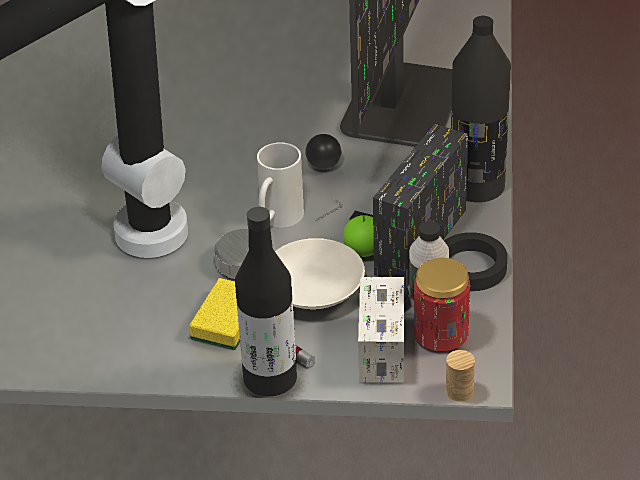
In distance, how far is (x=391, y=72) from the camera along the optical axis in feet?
9.27

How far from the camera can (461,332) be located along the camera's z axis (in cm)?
242.8

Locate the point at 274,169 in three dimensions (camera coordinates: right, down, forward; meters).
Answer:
(-0.069, -0.107, 2.591)

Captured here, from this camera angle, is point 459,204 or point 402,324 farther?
point 459,204

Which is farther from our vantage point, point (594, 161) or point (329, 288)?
point (594, 161)

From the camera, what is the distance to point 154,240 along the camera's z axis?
2.60 metres

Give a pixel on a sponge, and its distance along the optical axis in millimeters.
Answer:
(218, 317), 2472 millimeters

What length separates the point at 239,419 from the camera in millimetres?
3654

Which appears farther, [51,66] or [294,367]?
[51,66]

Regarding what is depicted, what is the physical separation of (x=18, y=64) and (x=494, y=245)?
38.10 inches

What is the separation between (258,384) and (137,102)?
0.44 meters

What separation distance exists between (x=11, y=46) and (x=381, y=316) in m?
0.64

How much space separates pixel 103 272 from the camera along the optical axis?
2.60 metres

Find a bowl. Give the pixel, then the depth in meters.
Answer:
(321, 272), 2.576 meters

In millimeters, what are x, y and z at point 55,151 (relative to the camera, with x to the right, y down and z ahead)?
(-438, -147, 2831)

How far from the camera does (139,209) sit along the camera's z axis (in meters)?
2.58

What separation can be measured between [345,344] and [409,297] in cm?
13.6

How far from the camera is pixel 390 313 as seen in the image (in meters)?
2.39

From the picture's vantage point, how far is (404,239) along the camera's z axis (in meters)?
2.49
